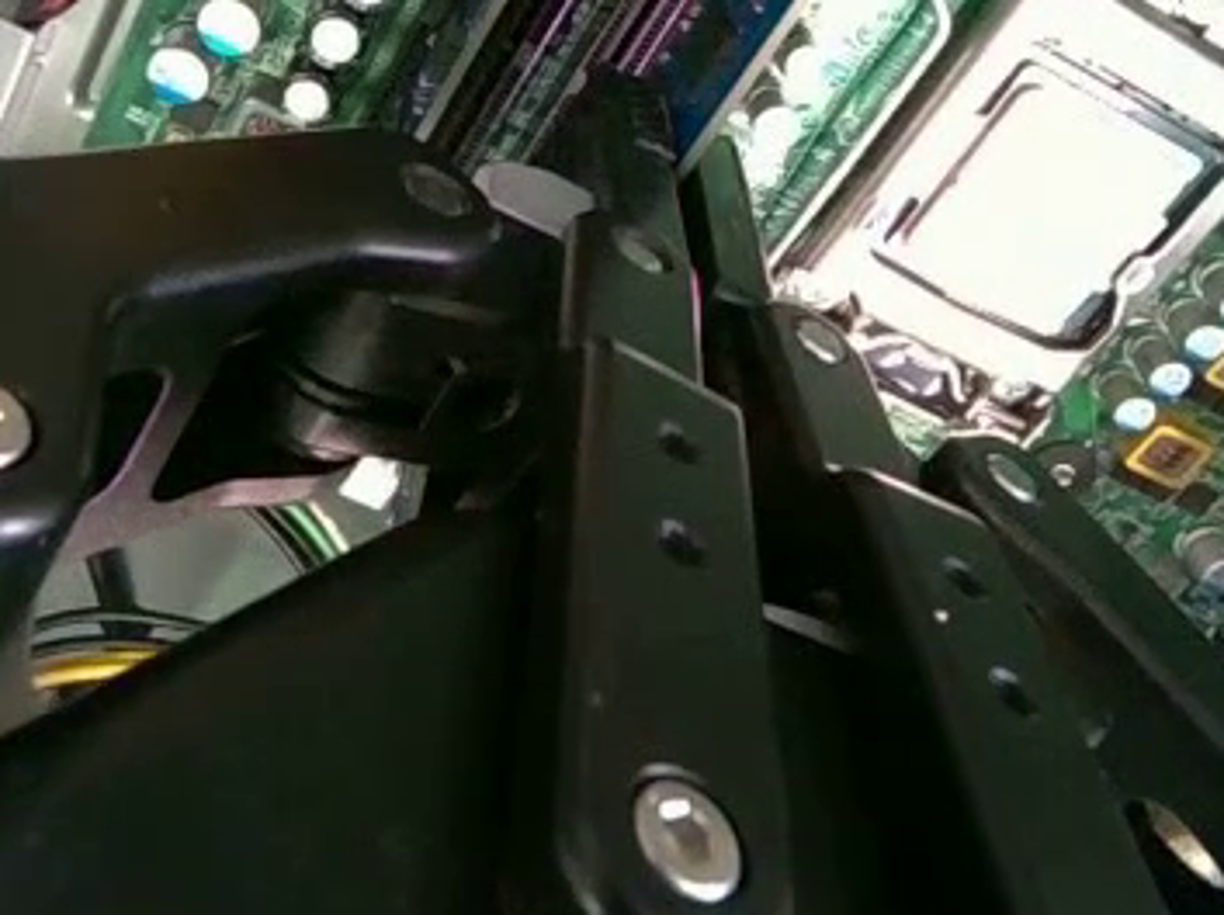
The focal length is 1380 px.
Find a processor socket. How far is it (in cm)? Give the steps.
Location: (1087, 133)
Edges: (901, 330), (1181, 21)
Span in pixels = √((1181 - 901)² + (330 - 21)²) = 417 px
True span ≈ 5.5 cm
Depth = focal length · true span / span in pixels = 1380 · 5.5 / 417 = 18.2 cm
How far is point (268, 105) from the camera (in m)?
0.18
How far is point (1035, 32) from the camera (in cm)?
17.4
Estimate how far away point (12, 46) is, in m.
0.18
